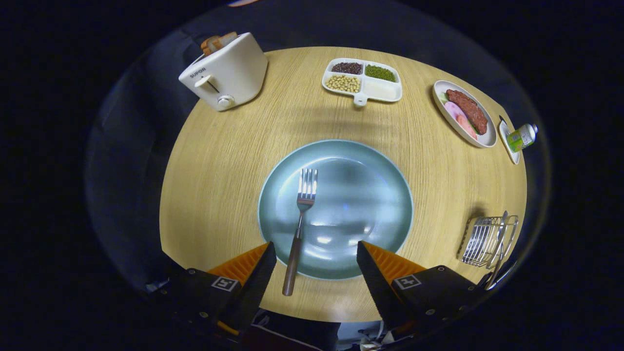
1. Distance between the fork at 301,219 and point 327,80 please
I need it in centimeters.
I'd say 30.0 cm.
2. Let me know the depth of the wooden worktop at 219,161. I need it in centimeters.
Roughly 26.5 cm from the viewpoint.
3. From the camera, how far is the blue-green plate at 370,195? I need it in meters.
Its depth is about 0.210 m.
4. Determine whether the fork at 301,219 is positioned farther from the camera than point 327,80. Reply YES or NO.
NO
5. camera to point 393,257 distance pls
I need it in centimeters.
It's 10.1 cm away.
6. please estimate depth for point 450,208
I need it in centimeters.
Around 18.8 cm.
